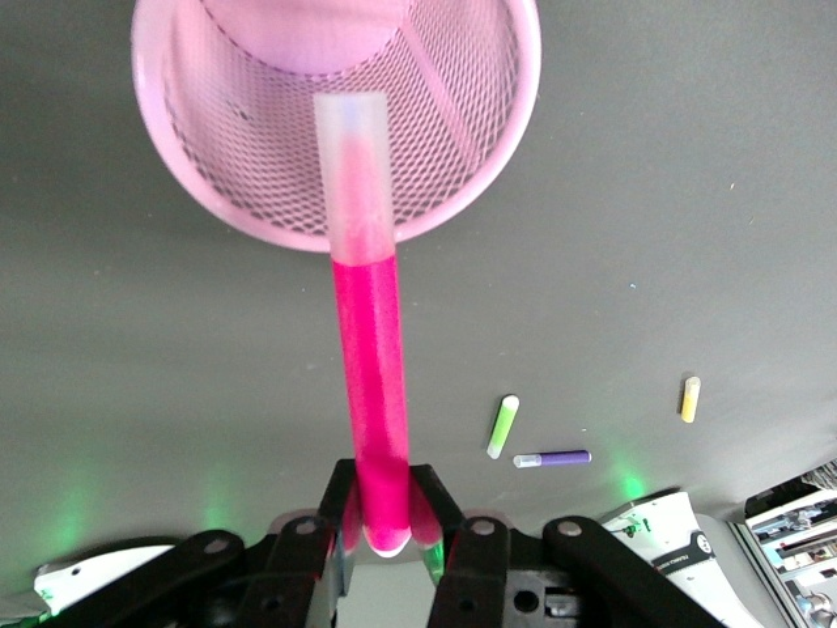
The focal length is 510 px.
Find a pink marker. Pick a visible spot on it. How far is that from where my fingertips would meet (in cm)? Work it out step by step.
Where the fingertips would meet: at (390, 511), depth ~ 16.4 cm
Pink marker: at (353, 140), depth ~ 10.7 cm
Ahead = object depth - fingertip depth = 10.7 - 16.4 = -5.7 cm
Right of the fingertips ~ -0.4 cm
Down from the fingertips ~ -10.0 cm
Total distance = sqrt(ahead**2 + right**2 + down**2) = sqrt((-5.7)**2 + (-0.4)**2 + (-10.0)**2) = 11.5 cm
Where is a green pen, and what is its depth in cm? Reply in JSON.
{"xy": [510, 404], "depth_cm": 48.8}
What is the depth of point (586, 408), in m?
0.565
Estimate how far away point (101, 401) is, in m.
0.332
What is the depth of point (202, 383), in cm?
34.5
